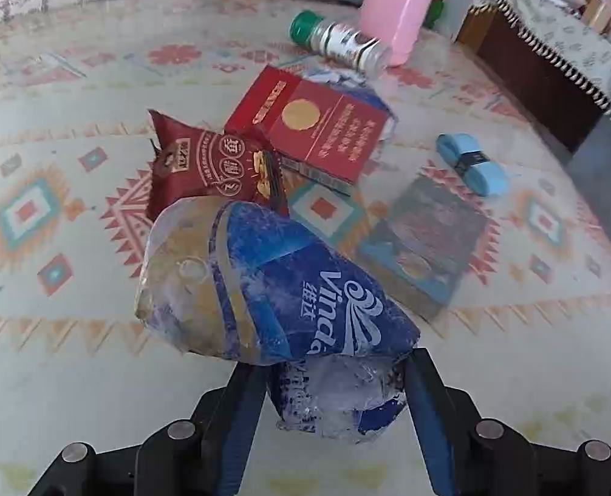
For the red box at (320, 125) versus point (27, 266), closer to the camera is point (27, 266).
The real-world distance between the red snack bag at (211, 167) and the light blue pack at (472, 155) is approximately 19.7 cm.
The range offset of the red snack bag at (211, 167) beyond point (128, 456) is 10.3 cm.
Along the camera's viewing axis, the grey book at (424, 246) is 19.2 cm out.
The light blue pack at (472, 155) appears at a camera distance of 26.2 cm.
The green-capped bottle at (339, 40) sits 32.7 cm from the camera.
The red box at (320, 125) and the crumpled blue tissue wrapper at (278, 295) sit about 14.8 cm from each other.
From the lens, the crumpled blue tissue wrapper at (278, 295) is about 9.7 cm away.
